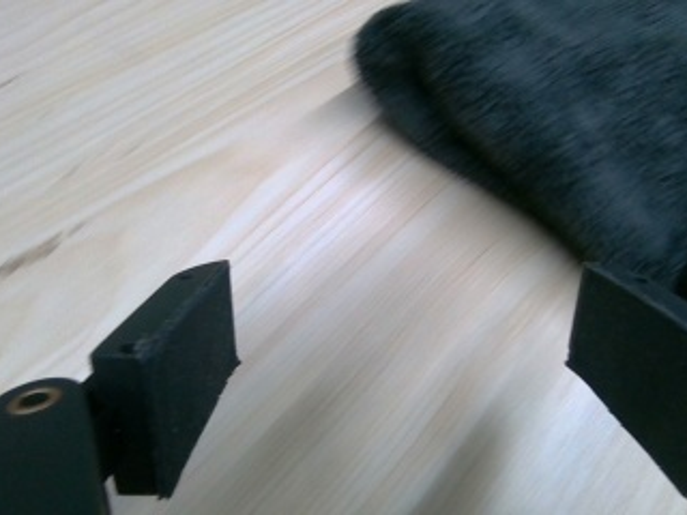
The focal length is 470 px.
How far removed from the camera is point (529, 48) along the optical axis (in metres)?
0.16

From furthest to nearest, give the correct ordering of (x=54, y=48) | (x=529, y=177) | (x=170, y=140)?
(x=54, y=48) → (x=170, y=140) → (x=529, y=177)

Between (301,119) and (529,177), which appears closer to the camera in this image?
(529,177)

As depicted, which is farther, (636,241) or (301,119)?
(301,119)

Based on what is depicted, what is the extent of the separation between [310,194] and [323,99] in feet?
0.16

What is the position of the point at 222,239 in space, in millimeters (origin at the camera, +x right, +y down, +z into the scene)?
(-39, -6, 152)

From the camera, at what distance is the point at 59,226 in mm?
154

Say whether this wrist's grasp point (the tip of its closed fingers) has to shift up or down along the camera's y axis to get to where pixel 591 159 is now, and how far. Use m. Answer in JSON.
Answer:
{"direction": "up", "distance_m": 0.040}

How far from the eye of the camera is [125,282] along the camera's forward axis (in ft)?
0.47

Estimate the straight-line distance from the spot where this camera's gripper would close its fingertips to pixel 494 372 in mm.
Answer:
42

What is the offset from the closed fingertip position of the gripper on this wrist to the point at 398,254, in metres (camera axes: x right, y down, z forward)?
(0.003, -0.009, 0.037)

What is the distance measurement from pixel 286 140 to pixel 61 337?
97mm

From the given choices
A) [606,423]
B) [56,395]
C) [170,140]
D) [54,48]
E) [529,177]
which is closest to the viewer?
[56,395]

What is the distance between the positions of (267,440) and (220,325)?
4.6 cm

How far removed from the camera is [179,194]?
0.529 ft

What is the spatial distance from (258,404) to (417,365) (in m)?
0.04

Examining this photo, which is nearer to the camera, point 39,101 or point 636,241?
point 636,241

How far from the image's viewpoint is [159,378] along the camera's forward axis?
68 mm

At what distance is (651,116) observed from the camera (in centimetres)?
16.2

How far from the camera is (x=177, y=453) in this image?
74 mm

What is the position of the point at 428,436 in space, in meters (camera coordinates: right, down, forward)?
(0.022, 0.047, 0.121)

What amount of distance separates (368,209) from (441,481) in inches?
3.39

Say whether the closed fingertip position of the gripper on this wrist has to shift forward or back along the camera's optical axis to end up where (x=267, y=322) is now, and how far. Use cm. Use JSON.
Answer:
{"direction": "forward", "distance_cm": 2.5}

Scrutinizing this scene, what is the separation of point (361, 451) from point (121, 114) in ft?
0.49

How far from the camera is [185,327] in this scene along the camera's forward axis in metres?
0.08

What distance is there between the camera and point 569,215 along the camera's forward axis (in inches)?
5.73

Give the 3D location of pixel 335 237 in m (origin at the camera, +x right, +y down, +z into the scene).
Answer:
(-0.002, -0.007, 0.153)
